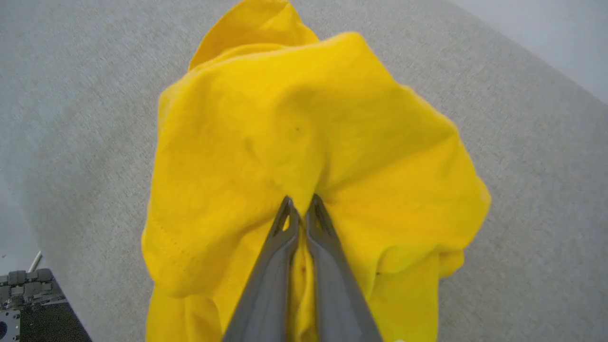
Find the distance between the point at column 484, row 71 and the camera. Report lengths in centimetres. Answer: 21.1 centimetres
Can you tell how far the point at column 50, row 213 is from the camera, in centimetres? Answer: 17.1 centimetres
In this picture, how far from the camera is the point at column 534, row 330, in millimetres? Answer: 134 millimetres
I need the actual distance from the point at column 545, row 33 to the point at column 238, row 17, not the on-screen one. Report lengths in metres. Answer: 0.332 metres
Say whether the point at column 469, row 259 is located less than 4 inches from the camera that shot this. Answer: no
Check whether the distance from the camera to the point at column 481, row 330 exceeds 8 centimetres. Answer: yes
